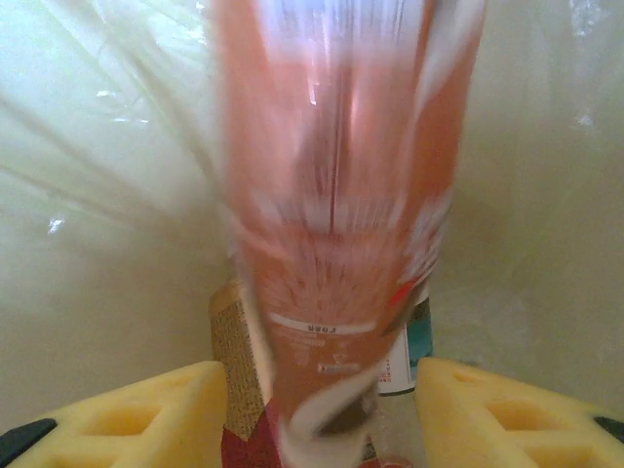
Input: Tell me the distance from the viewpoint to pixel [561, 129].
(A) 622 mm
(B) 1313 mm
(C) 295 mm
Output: C
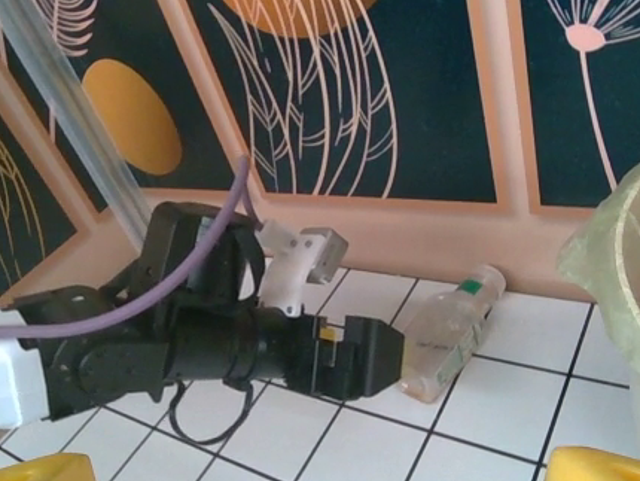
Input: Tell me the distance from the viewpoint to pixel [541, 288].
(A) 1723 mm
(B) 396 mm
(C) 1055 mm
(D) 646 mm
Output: D
